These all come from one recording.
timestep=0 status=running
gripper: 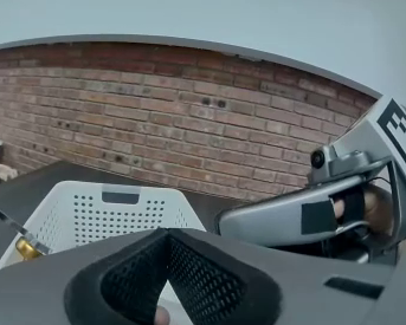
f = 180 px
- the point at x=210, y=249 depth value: 88 mm.
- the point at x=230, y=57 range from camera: 745 mm.
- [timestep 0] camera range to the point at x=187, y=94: 782 mm.
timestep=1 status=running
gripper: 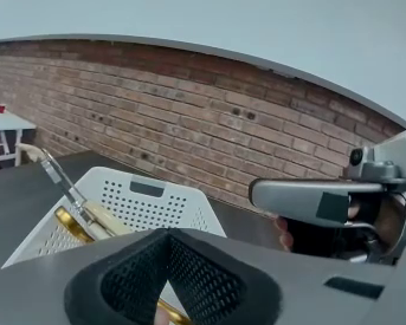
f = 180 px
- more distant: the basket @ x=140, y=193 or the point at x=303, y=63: The point at x=303, y=63.
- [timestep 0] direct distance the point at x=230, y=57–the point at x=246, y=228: 822 mm.
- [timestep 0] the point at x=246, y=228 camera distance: 117 mm.
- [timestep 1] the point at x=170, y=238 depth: 104 mm.
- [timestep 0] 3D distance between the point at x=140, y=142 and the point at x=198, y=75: 428 mm.
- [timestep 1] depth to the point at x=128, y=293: 66 mm.
